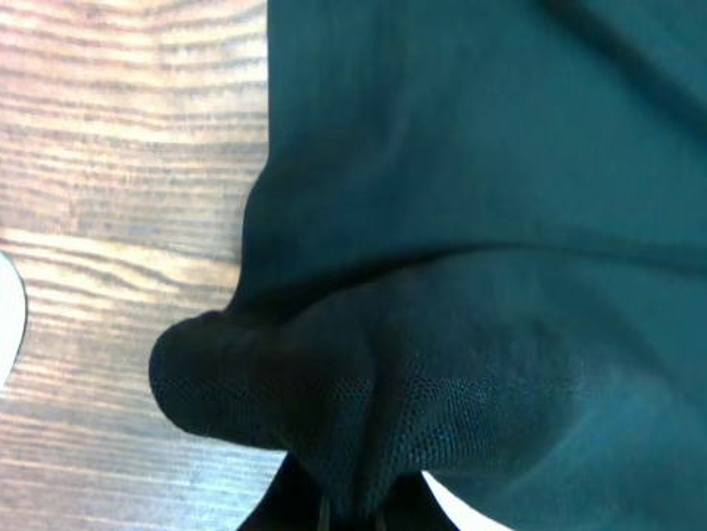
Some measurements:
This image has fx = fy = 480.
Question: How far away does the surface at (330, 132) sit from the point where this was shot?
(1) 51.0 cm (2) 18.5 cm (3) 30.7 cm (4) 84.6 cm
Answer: 2

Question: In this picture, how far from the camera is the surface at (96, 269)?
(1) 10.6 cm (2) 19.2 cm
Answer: 2

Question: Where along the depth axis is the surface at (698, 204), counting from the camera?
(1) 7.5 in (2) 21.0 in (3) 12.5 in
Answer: 1

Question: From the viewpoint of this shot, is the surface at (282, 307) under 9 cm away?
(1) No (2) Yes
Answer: 1

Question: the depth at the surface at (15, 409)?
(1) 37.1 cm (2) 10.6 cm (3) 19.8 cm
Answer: 3

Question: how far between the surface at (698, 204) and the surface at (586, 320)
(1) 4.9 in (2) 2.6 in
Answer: 2

